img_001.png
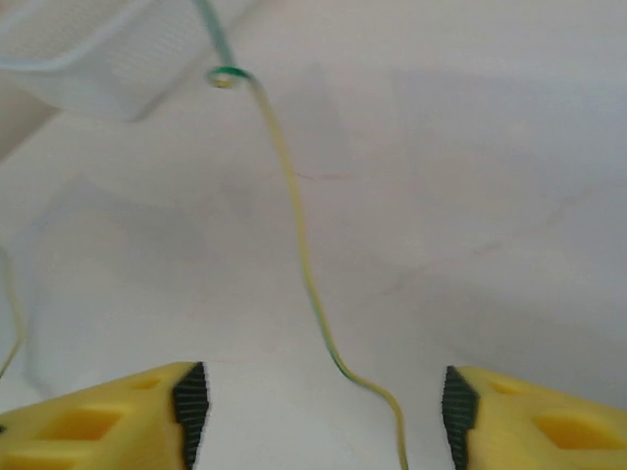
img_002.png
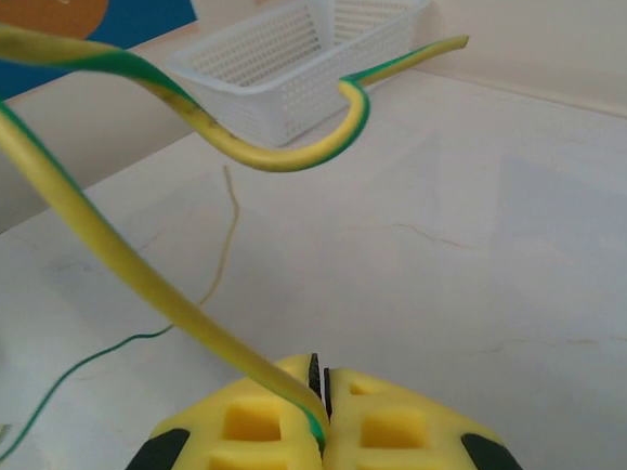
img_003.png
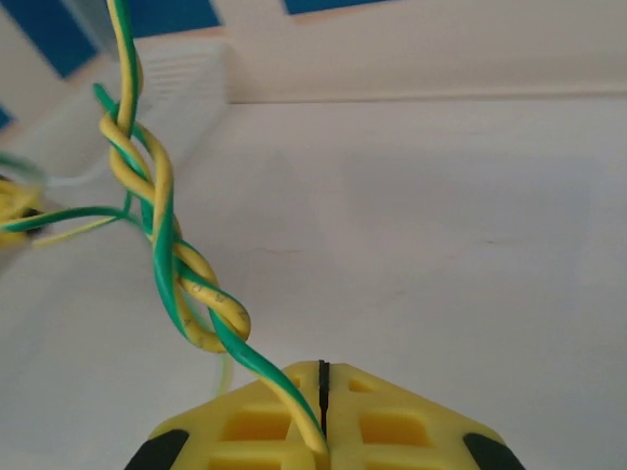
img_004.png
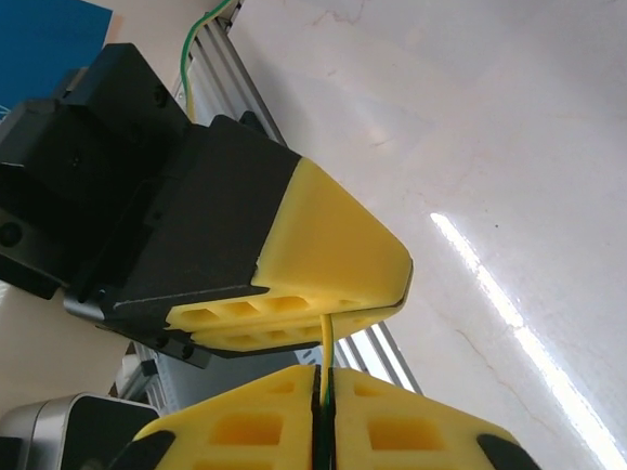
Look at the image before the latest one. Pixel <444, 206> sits 44 cm from the camera.
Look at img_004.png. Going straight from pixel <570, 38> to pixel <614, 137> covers 8 cm.
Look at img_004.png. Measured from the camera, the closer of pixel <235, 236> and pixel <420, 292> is pixel <235, 236>.
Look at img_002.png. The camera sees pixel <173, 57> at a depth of 64 cm.
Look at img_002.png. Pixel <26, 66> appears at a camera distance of 57 cm.
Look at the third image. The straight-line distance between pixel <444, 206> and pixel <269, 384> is 40 cm.
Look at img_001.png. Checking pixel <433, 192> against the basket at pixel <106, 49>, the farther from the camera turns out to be the basket at pixel <106, 49>.
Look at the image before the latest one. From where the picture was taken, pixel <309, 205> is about 51 cm away.
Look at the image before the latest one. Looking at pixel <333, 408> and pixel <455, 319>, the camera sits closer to pixel <333, 408>.
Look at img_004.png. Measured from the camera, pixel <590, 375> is 28 cm away.
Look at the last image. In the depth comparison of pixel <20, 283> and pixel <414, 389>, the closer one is pixel <20, 283>.
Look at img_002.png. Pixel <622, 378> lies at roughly 28 cm from the camera.
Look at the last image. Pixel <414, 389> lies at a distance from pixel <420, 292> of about 9 cm.
